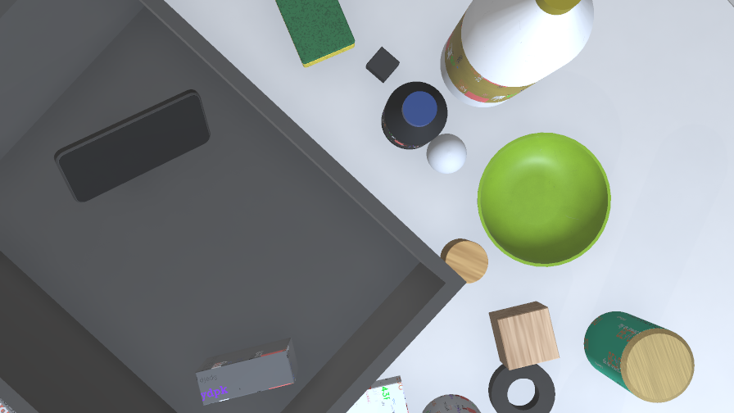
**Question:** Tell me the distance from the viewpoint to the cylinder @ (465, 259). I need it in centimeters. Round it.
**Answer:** That's 81 cm.

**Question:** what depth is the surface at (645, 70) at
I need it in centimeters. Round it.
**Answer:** Depth: 86 cm.

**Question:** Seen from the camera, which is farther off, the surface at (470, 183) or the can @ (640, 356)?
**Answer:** The surface at (470, 183).

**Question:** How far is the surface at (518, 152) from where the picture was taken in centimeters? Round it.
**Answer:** The camera is 84 cm from the surface at (518, 152).

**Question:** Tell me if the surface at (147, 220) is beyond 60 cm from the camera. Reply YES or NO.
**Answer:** YES.

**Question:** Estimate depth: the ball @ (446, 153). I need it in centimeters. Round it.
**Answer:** 81 cm or so.

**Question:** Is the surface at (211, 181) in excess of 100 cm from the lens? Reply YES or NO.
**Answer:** NO.

